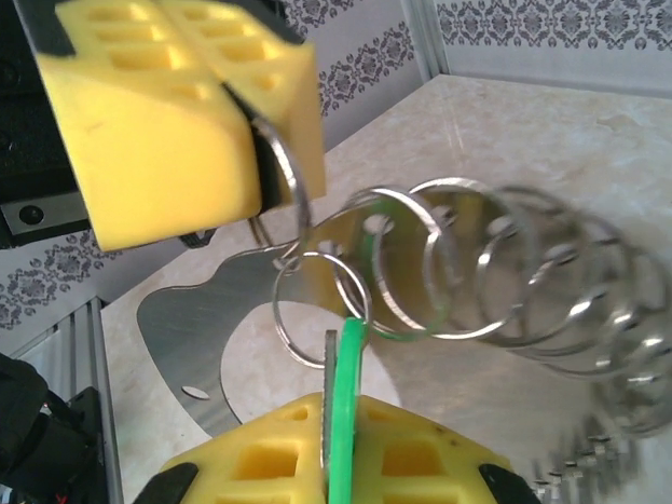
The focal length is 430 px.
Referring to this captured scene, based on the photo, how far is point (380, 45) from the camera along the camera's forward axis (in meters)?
0.757

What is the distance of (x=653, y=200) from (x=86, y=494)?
0.592 meters

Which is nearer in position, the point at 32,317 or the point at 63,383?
the point at 63,383

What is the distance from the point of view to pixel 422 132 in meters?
0.650

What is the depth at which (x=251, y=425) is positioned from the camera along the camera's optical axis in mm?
76

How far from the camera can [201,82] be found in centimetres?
6.9

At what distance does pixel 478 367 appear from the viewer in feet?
1.105

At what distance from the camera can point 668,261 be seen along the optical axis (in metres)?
0.337

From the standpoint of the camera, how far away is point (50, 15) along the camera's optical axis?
81 millimetres

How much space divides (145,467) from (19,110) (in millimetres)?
384

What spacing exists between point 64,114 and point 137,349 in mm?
531

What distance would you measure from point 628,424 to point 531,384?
6.2 centimetres

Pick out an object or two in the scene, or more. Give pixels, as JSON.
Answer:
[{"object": "keyring", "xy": [467, 264]}, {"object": "green key", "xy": [347, 371]}]

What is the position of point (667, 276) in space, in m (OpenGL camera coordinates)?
(0.260, -0.019, -0.327)

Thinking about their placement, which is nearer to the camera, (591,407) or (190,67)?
(190,67)

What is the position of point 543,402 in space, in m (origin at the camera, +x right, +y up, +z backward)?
(0.147, -0.107, -0.298)

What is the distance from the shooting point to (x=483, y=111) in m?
0.621

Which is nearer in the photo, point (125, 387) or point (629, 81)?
point (125, 387)
